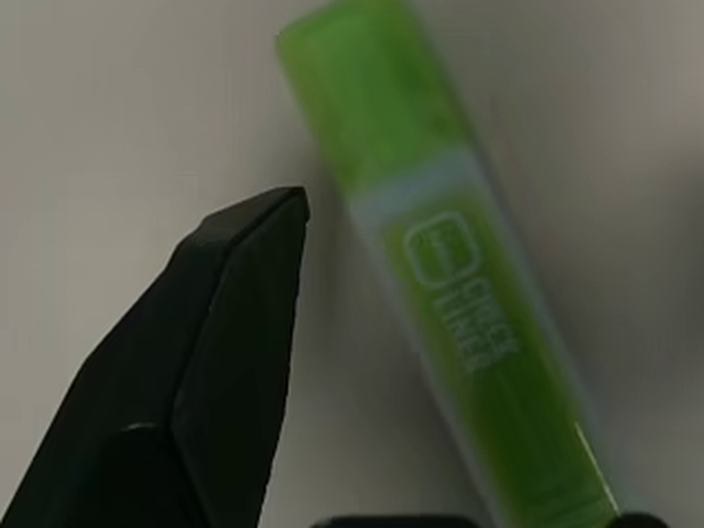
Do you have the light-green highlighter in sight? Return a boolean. true
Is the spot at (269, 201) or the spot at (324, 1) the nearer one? spot at (269, 201)
